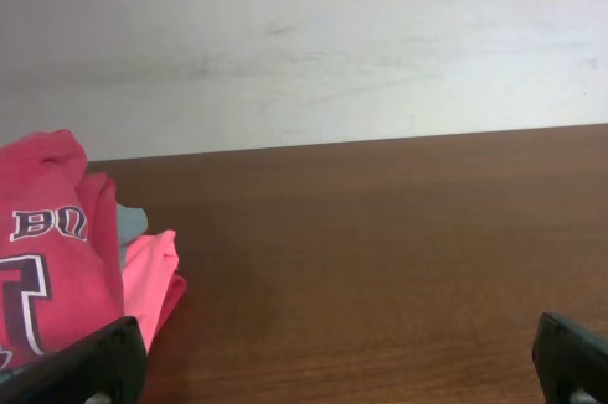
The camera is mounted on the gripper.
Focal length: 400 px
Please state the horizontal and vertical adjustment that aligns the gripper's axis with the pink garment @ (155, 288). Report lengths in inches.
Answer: Left by 5.9 in; down by 5.4 in.
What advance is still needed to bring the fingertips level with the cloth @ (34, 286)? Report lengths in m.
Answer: 0.086 m.
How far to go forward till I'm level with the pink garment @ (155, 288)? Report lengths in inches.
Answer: 7.2 in.
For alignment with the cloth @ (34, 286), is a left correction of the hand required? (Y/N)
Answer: Y.
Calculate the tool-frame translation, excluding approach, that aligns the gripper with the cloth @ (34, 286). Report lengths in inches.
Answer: Left by 6.0 in; down by 2.2 in.
